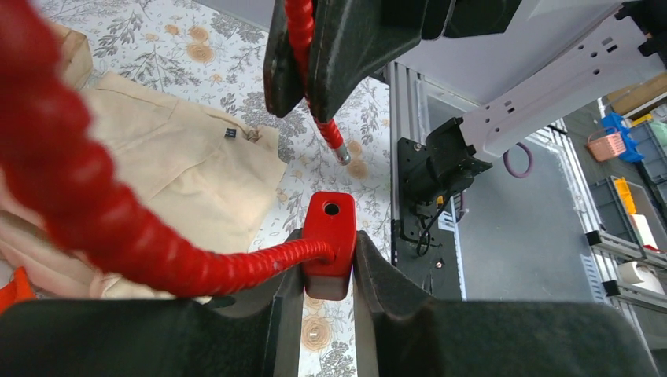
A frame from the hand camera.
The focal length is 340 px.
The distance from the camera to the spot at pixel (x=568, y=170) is 849 millimeters.
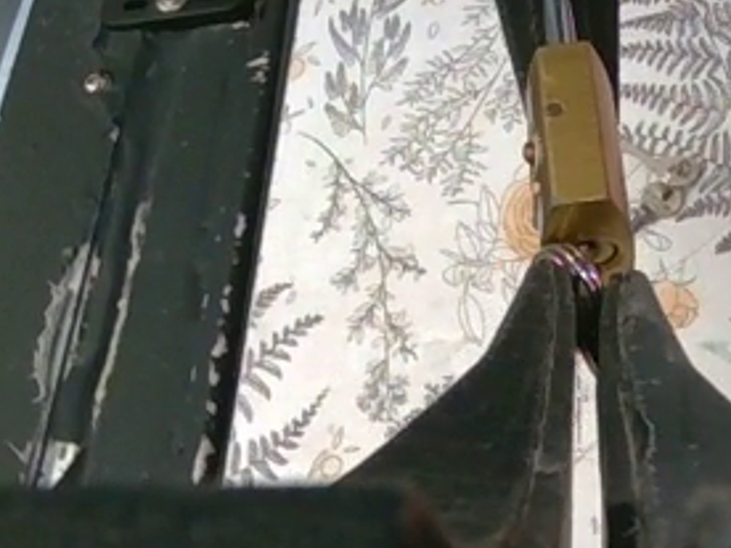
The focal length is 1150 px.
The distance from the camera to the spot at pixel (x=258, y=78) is 492 millimeters.
